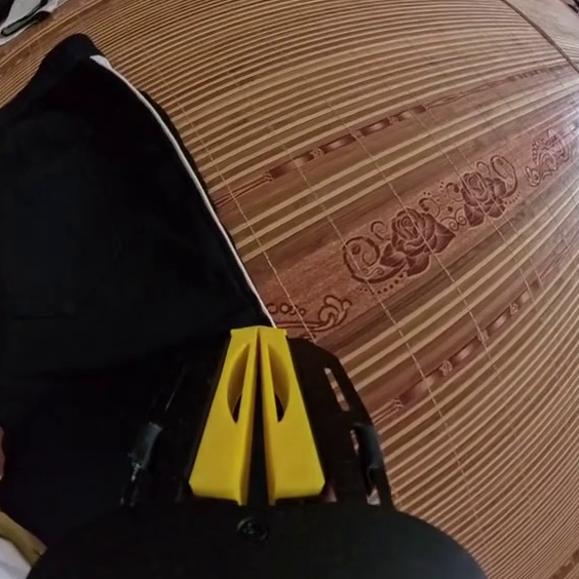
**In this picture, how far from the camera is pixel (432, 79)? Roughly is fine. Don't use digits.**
Three hundred twenty-five millimetres

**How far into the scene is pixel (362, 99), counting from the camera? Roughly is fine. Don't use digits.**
Three hundred fourteen millimetres

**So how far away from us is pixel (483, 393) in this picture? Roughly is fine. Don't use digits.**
Two hundred sixty-six millimetres

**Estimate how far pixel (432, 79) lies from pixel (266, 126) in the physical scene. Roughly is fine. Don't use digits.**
Two hundred fifty-nine millimetres

